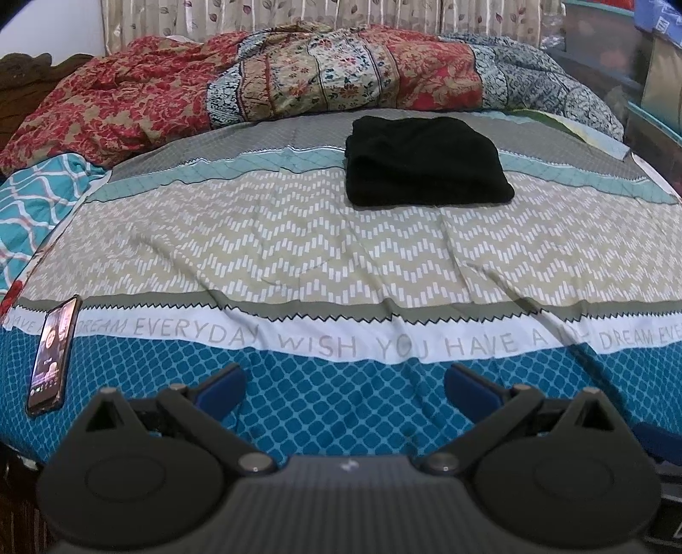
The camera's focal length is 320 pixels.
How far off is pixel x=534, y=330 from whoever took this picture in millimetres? 242 mm
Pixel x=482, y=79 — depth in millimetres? 597 mm
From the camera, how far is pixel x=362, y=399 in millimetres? 220 mm
